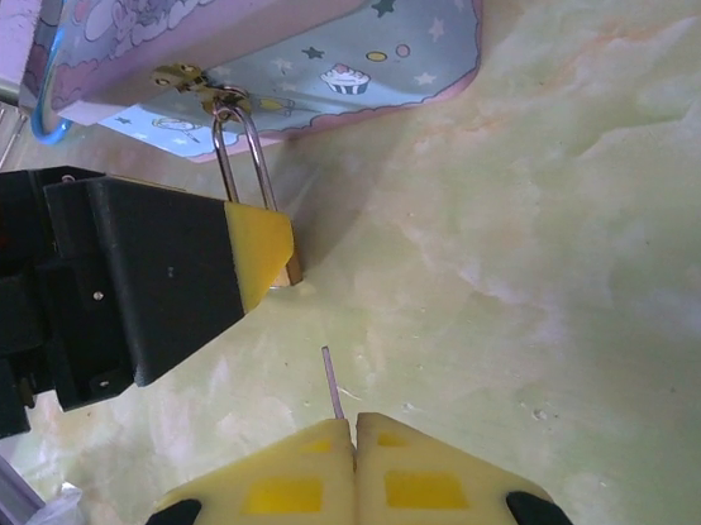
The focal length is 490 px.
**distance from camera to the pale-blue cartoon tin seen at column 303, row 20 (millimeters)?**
Roughly 134mm from the viewpoint.

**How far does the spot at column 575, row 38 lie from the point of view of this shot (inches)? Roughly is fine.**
Estimated at 6in.

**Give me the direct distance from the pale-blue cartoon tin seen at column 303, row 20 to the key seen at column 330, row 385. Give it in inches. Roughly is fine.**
It's about 5in.

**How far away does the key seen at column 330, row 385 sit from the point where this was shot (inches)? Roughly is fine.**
I'd say 7in.

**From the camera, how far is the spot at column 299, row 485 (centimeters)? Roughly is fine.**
The spot at column 299, row 485 sits about 7cm away.

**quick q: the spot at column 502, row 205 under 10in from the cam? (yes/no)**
Yes.

